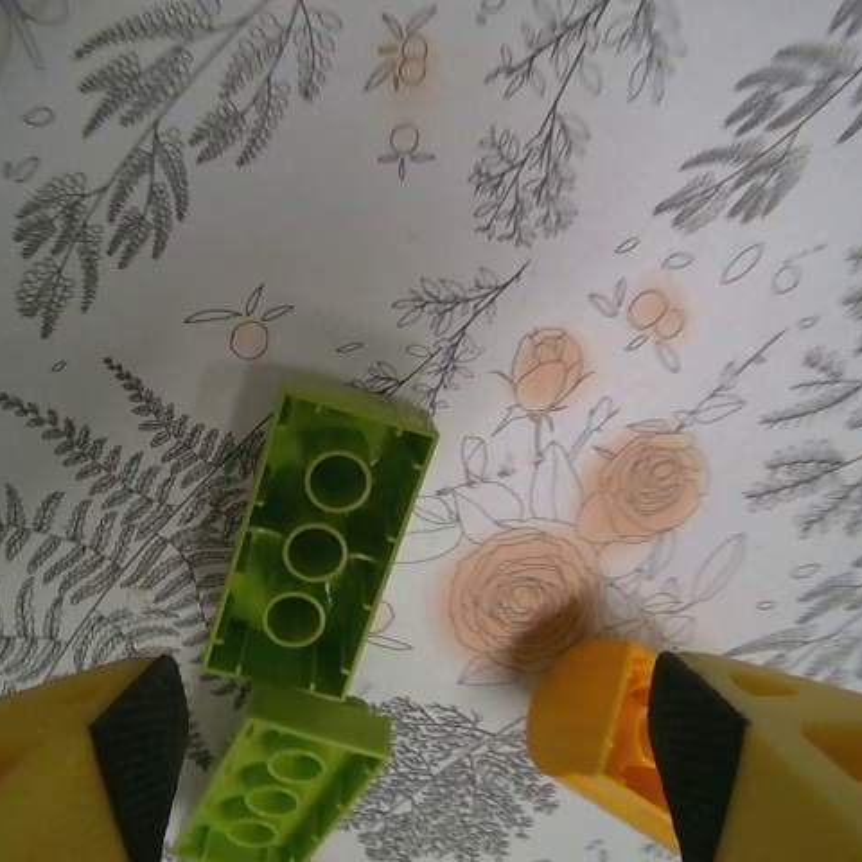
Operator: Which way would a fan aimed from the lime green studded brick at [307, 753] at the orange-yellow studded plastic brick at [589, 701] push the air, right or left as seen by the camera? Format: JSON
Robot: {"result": "right"}
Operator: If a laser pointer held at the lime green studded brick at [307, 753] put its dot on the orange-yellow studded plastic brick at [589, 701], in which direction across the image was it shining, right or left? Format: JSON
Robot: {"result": "right"}
